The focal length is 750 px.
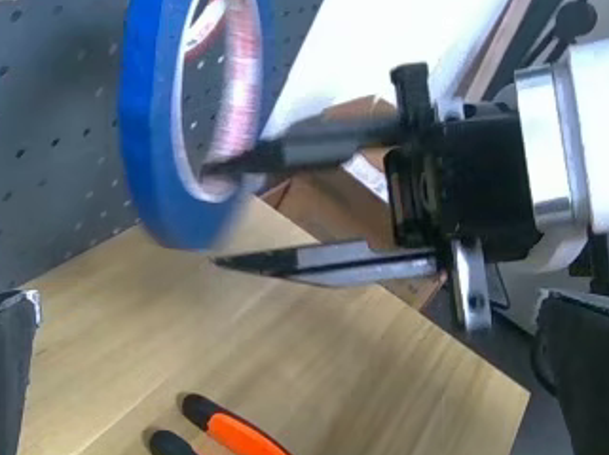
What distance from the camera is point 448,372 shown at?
0.535 m

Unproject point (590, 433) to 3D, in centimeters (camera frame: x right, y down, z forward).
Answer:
(3.5, 2.5, 9.4)

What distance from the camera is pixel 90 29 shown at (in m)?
0.340

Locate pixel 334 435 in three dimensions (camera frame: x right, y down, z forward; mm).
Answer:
(17, 122, 434)

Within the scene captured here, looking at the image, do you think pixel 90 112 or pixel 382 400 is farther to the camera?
pixel 382 400

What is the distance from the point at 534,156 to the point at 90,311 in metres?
0.285

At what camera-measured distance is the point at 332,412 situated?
1.479 ft

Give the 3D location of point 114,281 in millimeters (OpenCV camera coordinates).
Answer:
(-120, 34, 461)

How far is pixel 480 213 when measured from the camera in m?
0.258

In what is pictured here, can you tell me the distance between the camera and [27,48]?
30.9 centimetres

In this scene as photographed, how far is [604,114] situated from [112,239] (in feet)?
1.120

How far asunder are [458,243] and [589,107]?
64 mm

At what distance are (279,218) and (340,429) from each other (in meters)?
0.217

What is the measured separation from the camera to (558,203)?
0.785ft

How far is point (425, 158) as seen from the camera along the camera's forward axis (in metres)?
0.269

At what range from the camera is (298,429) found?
42.8cm

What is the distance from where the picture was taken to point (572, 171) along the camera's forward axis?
0.778ft

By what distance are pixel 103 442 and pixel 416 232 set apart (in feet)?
0.637

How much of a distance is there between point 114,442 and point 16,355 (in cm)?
29.6
